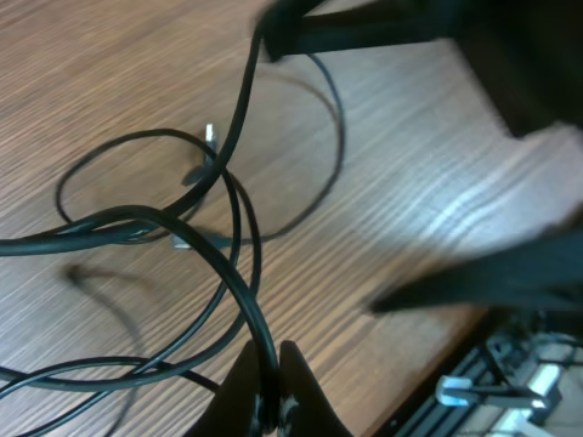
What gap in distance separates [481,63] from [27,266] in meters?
0.293

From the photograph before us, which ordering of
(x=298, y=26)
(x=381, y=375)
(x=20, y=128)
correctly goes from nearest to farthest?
(x=298, y=26) → (x=20, y=128) → (x=381, y=375)

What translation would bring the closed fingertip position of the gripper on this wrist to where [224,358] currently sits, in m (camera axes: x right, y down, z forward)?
(-0.051, 0.082, 0.227)

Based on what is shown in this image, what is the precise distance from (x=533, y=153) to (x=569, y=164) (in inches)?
2.43

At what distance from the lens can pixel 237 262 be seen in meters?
0.323

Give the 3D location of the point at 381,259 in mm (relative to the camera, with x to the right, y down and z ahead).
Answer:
(86, 39, 378)

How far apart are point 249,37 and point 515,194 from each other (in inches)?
13.09

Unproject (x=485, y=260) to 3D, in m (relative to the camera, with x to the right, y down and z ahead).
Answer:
(0.039, 0.008, 0.080)

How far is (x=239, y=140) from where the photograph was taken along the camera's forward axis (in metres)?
0.320

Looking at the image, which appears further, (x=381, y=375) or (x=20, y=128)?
(x=381, y=375)

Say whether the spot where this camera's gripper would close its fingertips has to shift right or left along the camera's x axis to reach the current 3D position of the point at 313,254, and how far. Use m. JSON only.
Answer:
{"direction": "right", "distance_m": 0.024}

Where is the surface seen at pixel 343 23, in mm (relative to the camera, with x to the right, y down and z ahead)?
(17, -64, 129)

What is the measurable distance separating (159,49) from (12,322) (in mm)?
223

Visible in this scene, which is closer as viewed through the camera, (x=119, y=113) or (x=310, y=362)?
(x=119, y=113)

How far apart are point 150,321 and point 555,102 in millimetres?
283

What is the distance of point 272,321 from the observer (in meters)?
0.338

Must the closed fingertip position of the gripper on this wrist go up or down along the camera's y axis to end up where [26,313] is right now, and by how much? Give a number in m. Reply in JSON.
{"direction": "down", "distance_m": 0.033}

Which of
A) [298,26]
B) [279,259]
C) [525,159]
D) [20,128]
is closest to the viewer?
[298,26]

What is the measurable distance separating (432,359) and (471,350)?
4.1cm

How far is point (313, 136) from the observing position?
346mm

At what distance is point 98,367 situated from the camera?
11.20 inches

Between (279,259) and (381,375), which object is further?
(381,375)

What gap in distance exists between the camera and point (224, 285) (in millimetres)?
317

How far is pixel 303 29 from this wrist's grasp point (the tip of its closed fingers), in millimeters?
96

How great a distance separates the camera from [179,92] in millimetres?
300

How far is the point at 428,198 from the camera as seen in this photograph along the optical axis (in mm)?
397

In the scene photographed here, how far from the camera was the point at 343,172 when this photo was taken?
35.8 cm
